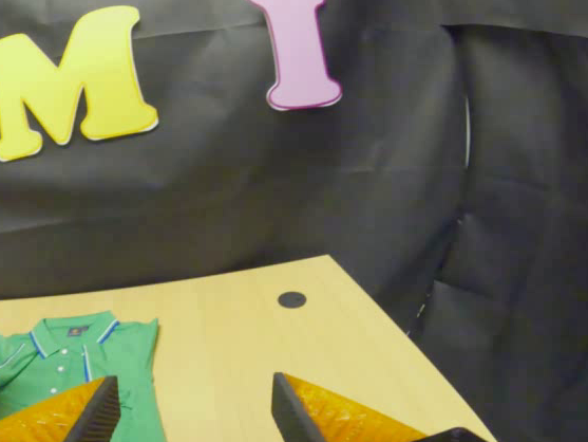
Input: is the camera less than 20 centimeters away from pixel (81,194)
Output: no
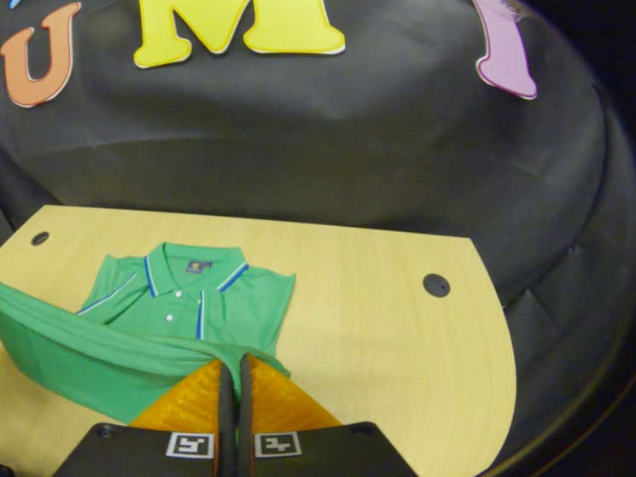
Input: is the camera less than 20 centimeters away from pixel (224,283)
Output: no
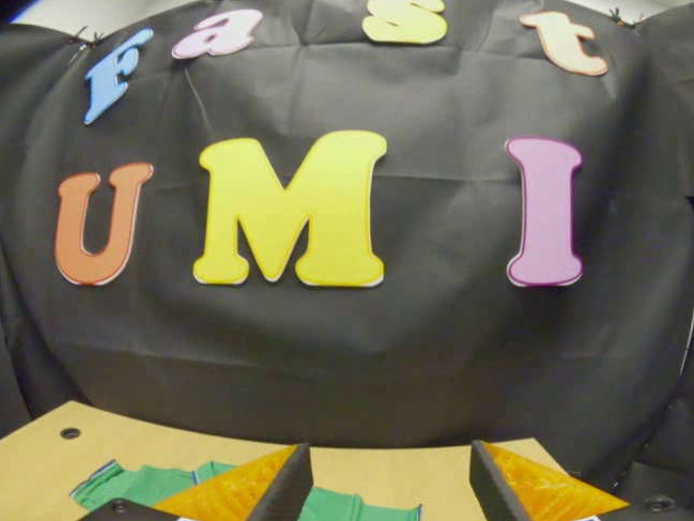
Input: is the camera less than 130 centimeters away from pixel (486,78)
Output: yes
